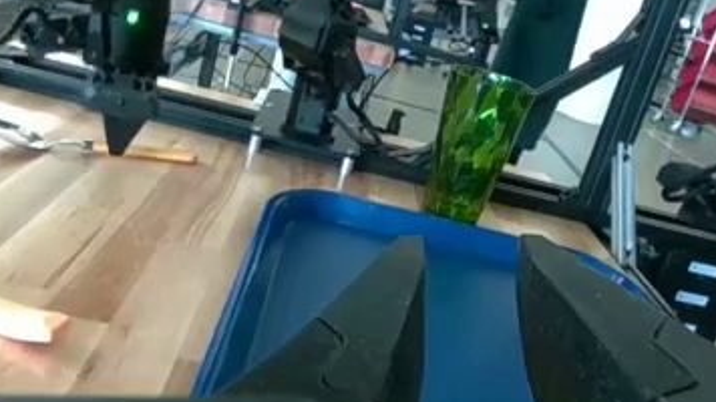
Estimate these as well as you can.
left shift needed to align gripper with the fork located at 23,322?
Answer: Yes
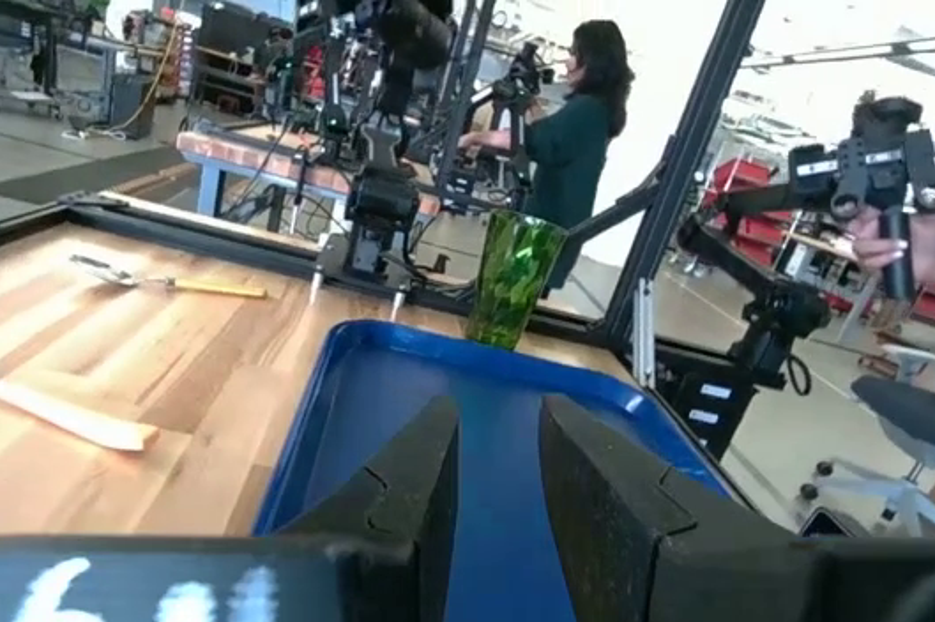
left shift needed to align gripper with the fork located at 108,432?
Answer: Yes
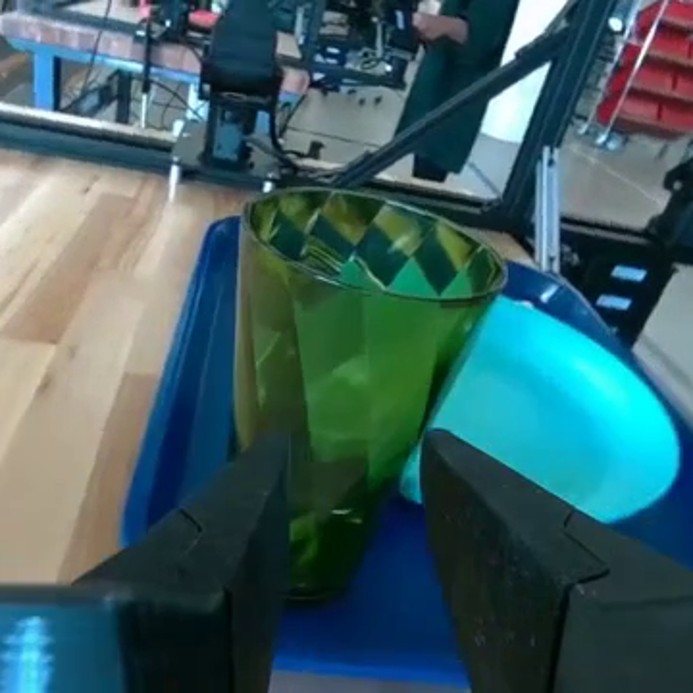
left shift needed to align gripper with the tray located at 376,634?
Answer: No
